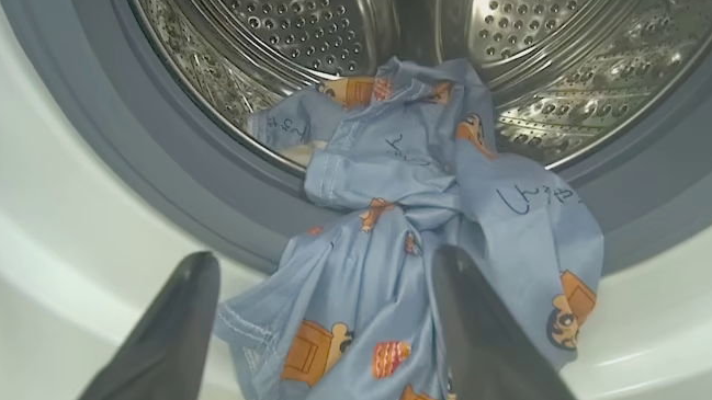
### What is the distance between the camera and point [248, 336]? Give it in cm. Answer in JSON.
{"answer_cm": 25.9}

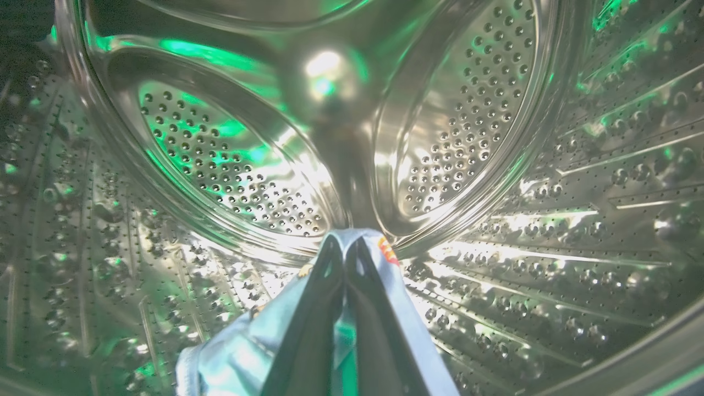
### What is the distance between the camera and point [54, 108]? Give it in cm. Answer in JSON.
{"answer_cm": 18.6}

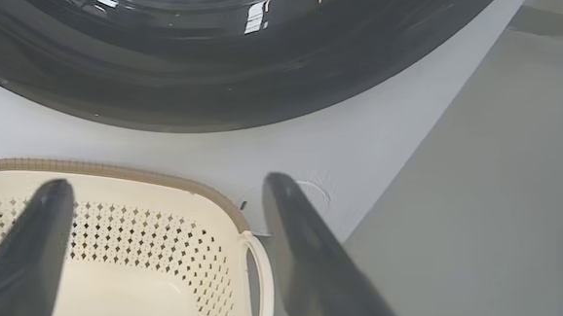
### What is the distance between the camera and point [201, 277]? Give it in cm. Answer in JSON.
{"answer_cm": 50.3}

